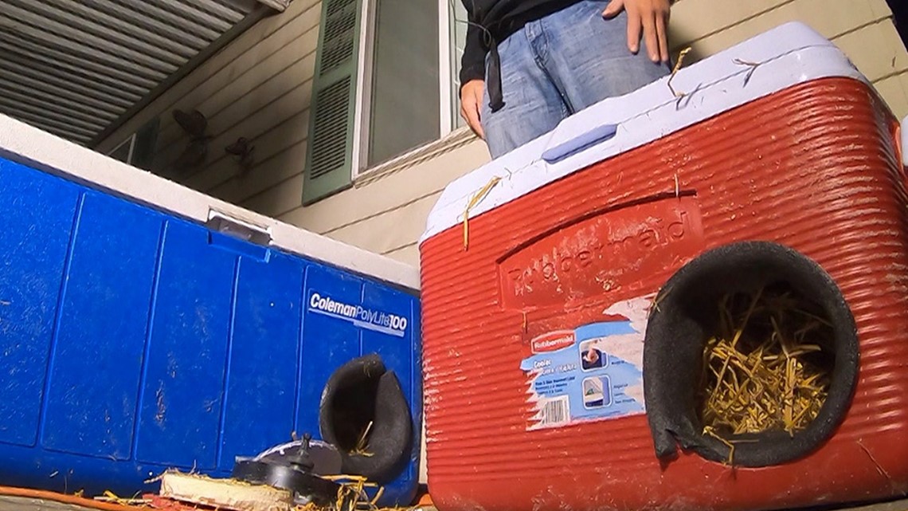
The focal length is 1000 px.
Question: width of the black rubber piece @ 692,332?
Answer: 21.7 cm

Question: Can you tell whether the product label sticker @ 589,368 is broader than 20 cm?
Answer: nope

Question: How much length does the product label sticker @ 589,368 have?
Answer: 19.2 cm

